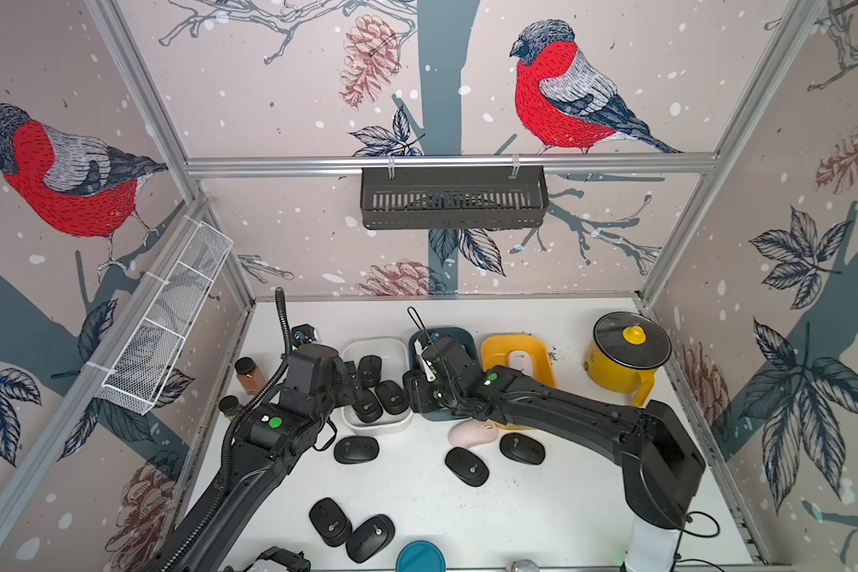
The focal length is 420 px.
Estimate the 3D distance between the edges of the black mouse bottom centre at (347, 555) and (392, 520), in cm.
10.4
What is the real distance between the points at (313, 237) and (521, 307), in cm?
63.3
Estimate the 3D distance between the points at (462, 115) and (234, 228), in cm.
64.0
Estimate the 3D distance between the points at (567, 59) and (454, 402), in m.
0.703
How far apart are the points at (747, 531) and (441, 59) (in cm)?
111.7
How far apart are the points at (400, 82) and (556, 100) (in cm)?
32.7
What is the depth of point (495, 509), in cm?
85.2
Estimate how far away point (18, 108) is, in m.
0.594
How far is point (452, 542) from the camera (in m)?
0.812
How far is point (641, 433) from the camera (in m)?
0.521
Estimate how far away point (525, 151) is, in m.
0.956
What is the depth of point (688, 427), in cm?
97.2
